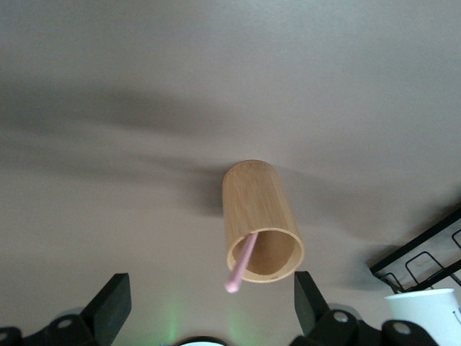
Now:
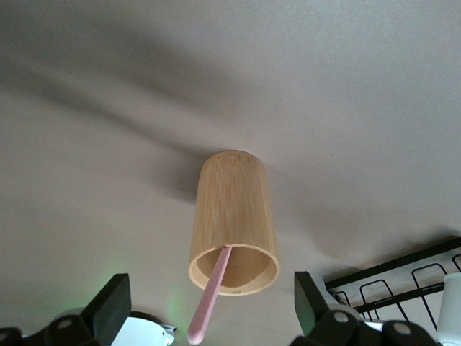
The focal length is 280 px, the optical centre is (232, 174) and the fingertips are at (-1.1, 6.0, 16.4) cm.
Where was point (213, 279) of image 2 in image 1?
[244, 256]
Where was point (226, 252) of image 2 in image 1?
[251, 237]
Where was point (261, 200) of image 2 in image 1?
[275, 193]
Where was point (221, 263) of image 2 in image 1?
[247, 245]
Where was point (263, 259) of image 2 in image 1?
[288, 242]
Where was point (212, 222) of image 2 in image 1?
[237, 218]
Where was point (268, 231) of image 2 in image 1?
[284, 214]
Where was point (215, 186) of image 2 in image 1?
[235, 192]
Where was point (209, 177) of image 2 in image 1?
[229, 187]
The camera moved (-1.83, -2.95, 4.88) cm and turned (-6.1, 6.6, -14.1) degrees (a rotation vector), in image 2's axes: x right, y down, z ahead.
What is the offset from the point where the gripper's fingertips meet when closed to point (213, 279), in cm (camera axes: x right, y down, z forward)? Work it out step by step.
In image 1: (244, 256)
Lens distortion: small
Without the rotation = (244, 256) rotated by (6.1, -6.6, 14.1) degrees = (196, 222)
Parallax in y = 222 - 279 = -57 px
Pixels from centre = 222 - 174 = 48 px
Depth = (focal length * move down - pixels from centre * move ahead) / parallax = (280 * (-2.95) - 48 * 4.88) / (-57) = (-826 - 234.24) / (-57) = -1060.24 / (-57) = 18.6 cm
Right of the camera = (x - centre x) * depth / focal length = (213 - 232) * 18.6 / 280 = -1.3 cm
Down from the camera = (y - centre y) * depth / focal length = (279 - 174) * 18.6 / 280 = 7.0 cm
Offset = (right, down, depth) - fingertips = (-1.3, 7.0, 18.6) - (-1.1, 6.0, 16.4) = (-0.2, 1.0, 2.2) cm
Between the fingers? no
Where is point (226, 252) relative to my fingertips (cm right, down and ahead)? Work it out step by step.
In image 1: (251, 237)
Lens distortion: small
Without the rotation = (251, 237) rotated by (6.1, -6.6, 14.1) degrees = (207, 205)
Parallax in y = 205 - 252 = -47 px
Pixels from centre = 205 - 174 = 31 px
Depth = (focal length * move down - pixels from centre * move ahead) / parallax = (280 * (-2.95) - 31 * 4.88) / (-47) = (-826 - 151.28) / (-47) = -977.28 / (-47) = 20.8 cm
Right of the camera = (x - centre x) * depth / focal length = (226 - 232) * 20.8 / 280 = -0.4 cm
Down from the camera = (y - centre y) * depth / focal length = (252 - 174) * 20.8 / 280 = 5.8 cm
Offset = (right, down, depth) - fingertips = (-0.4, 5.8, 20.8) - (-1.1, 6.0, 16.4) = (0.7, -0.2, 4.4) cm
Between the fingers? no
